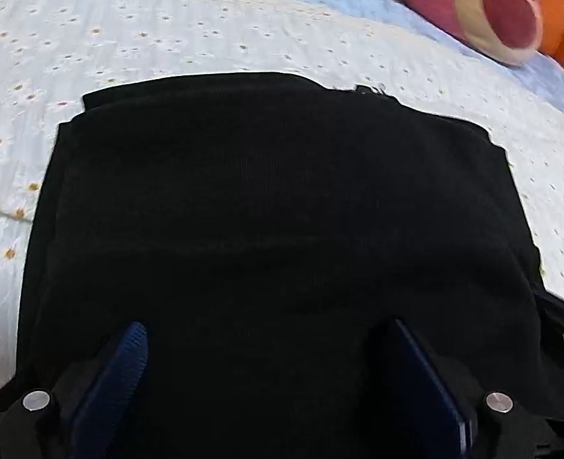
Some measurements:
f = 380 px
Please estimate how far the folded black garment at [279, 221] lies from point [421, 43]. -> Roughly 409 millimetres in a straight line.
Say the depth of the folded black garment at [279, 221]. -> 131 millimetres or so.
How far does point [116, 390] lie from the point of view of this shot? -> 80 millimetres or so.
